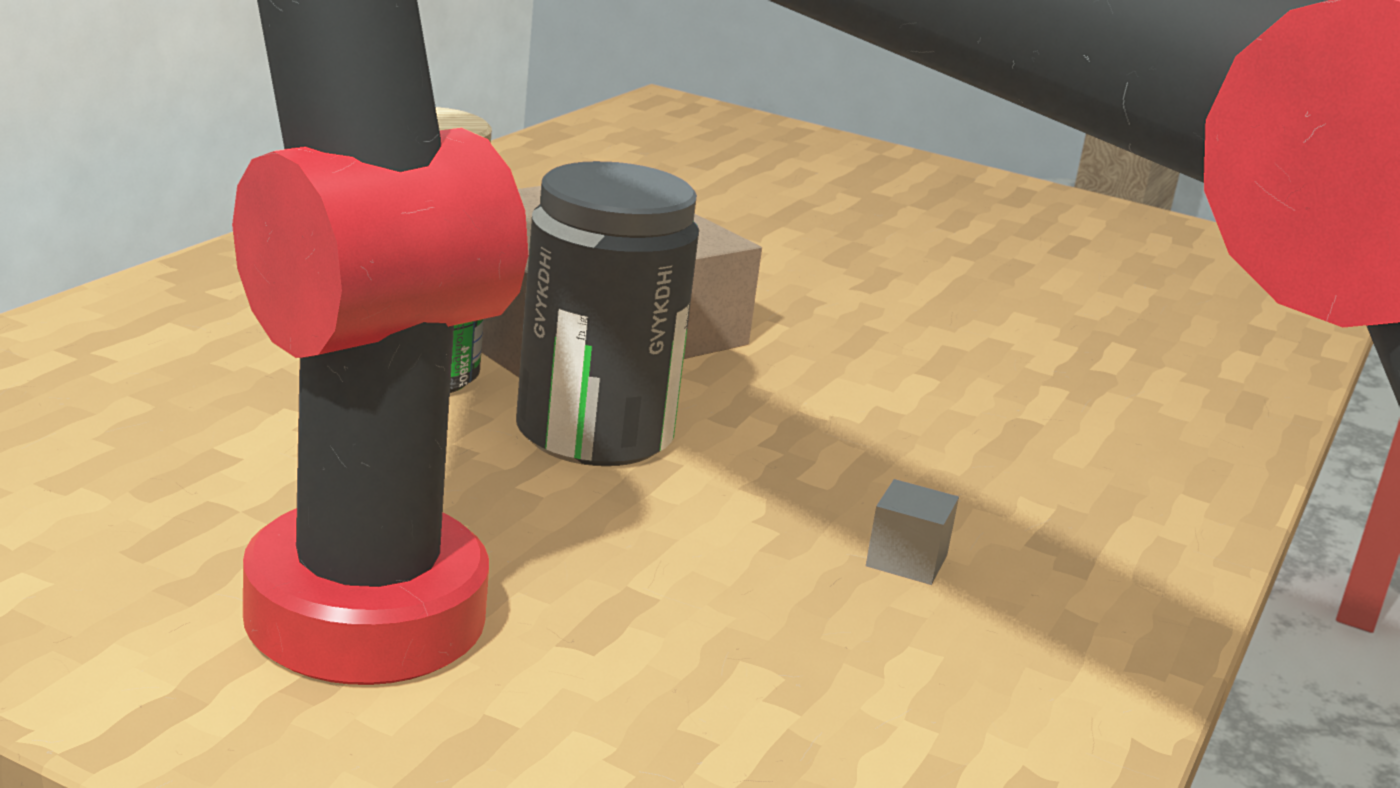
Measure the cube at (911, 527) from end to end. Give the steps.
Physical span ≈ 4.4 cm
Opposite edges: (899, 575), (923, 487)
Apparent span = √((923 − 899)² + (575 − 487)²) = 91 px
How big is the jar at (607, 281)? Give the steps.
Physical span ≈ 15.4 cm
Opposite edges: (586, 464), (622, 163)
Apparent span = √((622 − 586)² + (464 − 163)²) = 303 px
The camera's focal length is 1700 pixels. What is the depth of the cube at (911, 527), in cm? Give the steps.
Distance = focal length × physical span / apparent span = 1700 × 4.4 / 91 = 82.2 cm
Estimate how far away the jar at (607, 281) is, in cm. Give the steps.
Distance = focal length × physical span / apparent span = 1700 × 15.4 / 303 = 86.4 cm
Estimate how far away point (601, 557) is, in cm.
78.6
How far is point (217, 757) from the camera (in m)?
0.622
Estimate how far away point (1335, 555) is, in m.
2.608
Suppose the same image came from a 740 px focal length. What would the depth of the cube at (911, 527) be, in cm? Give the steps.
Distance = focal length × physical span / apparent span = 740 × 4.4 / 91 = 35.8 cm
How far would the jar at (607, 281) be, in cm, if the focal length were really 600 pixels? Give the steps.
Distance = focal length × physical span / apparent span = 600 × 15.4 / 303 = 30.5 cm
